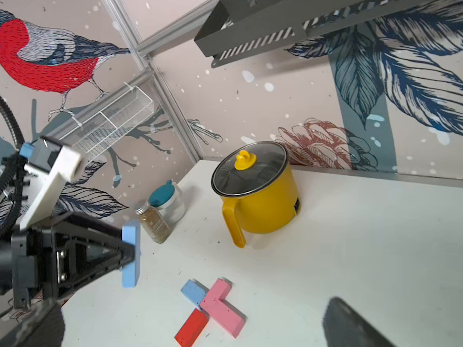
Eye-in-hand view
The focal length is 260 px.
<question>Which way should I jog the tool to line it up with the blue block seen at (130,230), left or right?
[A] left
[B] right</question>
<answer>[A] left</answer>
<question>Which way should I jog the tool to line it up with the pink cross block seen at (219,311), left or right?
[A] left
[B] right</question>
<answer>[B] right</answer>
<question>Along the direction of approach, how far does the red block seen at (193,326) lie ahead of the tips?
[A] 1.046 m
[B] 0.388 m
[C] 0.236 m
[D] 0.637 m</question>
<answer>[C] 0.236 m</answer>
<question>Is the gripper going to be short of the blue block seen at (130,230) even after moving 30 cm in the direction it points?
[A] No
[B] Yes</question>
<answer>[A] No</answer>
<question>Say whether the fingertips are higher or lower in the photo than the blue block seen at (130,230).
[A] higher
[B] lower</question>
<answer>[B] lower</answer>
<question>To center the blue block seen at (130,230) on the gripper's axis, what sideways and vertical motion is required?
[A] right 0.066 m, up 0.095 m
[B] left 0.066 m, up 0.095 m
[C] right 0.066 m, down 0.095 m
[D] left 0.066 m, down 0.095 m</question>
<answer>[D] left 0.066 m, down 0.095 m</answer>
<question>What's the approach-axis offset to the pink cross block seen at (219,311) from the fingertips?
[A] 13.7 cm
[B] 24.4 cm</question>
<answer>[B] 24.4 cm</answer>
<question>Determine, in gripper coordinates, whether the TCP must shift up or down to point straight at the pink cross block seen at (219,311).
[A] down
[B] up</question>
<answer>[A] down</answer>
